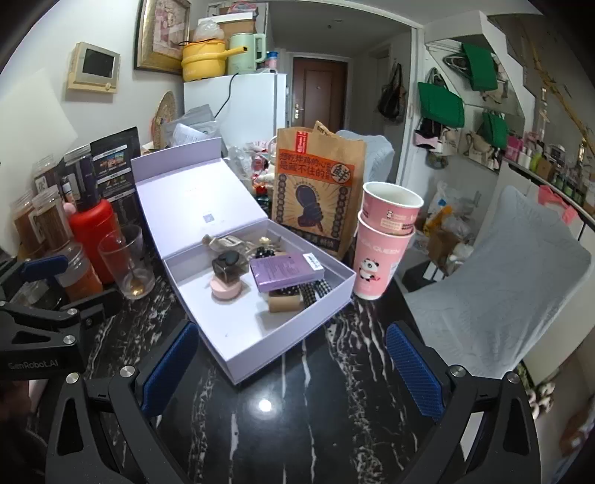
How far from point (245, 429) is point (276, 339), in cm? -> Approximately 11.6 cm
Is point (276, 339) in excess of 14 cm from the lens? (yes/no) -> Yes
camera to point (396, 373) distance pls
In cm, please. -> Approximately 25.3 cm
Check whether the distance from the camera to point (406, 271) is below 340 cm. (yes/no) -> Yes
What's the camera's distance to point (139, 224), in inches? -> Approximately 17.4 in
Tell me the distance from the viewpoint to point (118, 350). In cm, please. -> Approximately 24.9 cm
